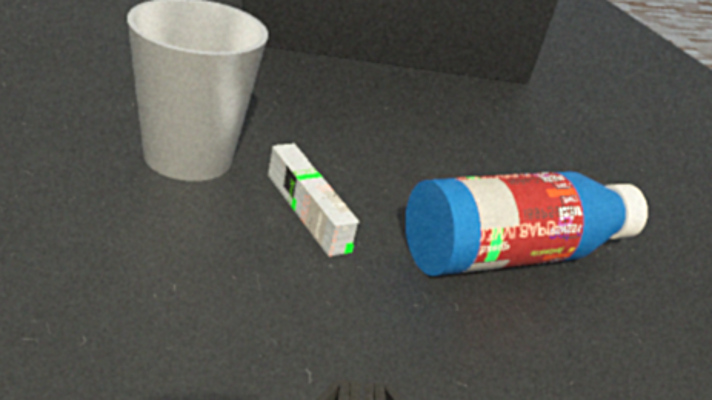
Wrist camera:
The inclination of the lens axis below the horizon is 33°.
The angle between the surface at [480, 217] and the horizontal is 44°.
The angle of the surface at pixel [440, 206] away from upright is 1°.
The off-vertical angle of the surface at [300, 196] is 1°.
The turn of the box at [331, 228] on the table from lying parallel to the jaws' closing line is 59°.
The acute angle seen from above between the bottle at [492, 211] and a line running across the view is 23°.
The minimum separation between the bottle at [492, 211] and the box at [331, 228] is 0.032 m.
